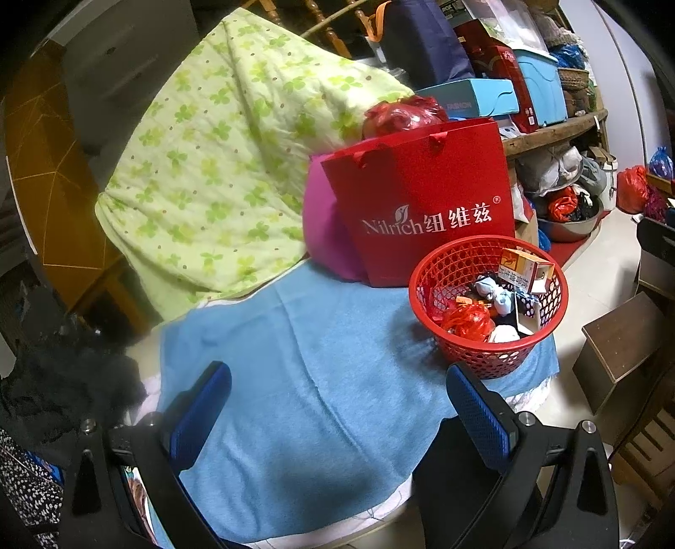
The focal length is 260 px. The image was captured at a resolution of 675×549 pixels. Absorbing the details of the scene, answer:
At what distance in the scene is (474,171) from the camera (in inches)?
13.20

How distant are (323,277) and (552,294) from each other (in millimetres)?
625

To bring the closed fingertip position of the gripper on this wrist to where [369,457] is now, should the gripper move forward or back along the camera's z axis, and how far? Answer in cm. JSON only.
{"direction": "forward", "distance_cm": 18.1}

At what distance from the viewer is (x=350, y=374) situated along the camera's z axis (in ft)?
1.462

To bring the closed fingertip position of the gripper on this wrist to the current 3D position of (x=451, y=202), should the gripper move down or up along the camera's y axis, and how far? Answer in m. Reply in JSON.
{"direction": "up", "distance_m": 0.180}

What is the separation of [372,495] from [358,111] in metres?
0.848

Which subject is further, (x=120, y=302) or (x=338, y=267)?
(x=120, y=302)

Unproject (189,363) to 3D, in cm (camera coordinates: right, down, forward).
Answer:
(-48.0, 23.9, 72.1)

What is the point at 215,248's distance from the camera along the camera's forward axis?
1.051 m

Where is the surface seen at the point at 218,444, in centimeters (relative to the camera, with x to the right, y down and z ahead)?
(-24.2, 31.4, 42.2)

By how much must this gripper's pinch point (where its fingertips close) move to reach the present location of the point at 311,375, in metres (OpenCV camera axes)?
(-0.048, 0.128, 0.347)

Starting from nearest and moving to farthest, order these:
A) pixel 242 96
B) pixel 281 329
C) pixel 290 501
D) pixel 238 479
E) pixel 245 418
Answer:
pixel 290 501 < pixel 238 479 < pixel 245 418 < pixel 281 329 < pixel 242 96

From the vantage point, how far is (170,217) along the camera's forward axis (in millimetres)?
973

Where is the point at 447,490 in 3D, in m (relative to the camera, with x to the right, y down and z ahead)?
(0.154, 0.279, 0.257)

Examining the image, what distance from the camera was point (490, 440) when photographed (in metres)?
0.066

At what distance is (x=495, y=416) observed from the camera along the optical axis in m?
0.069

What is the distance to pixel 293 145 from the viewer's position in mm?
832

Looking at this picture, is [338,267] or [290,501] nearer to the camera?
[290,501]

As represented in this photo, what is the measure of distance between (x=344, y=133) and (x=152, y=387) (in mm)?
1069

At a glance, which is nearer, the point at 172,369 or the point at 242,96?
the point at 172,369

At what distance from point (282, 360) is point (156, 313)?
38.23 inches

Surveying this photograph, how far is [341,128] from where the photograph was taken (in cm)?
69.2

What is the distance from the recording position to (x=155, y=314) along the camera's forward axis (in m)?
1.087

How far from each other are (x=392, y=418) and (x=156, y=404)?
0.742m

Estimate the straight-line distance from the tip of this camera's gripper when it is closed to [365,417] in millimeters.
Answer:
291

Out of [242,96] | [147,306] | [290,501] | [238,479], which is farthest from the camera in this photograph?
[147,306]

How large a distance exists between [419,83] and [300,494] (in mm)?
1014
